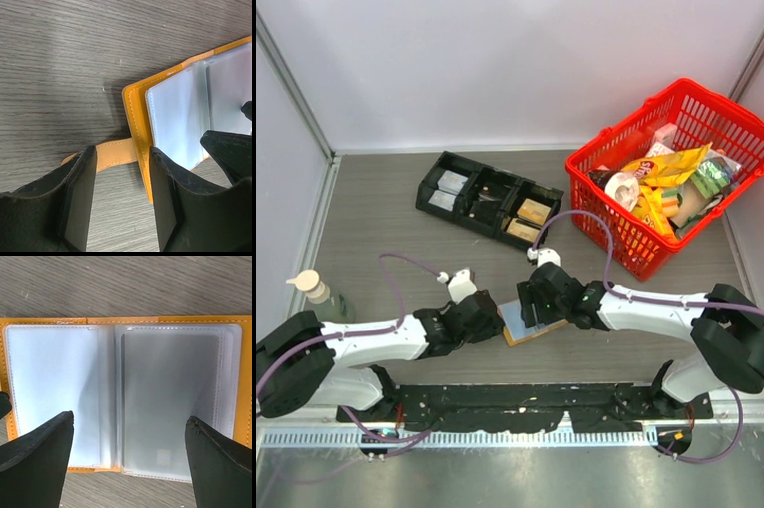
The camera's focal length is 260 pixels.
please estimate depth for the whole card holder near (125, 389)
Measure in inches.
6.3 in.
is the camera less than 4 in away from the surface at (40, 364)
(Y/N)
N.
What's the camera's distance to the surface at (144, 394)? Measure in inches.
6.2 in.
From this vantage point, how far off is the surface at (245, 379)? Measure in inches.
5.8 in.
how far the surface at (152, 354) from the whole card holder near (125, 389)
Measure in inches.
1.1 in.
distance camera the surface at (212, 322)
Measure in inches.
5.7 in.
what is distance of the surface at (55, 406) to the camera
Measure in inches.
6.7 in.
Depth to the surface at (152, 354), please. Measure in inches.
6.0 in.
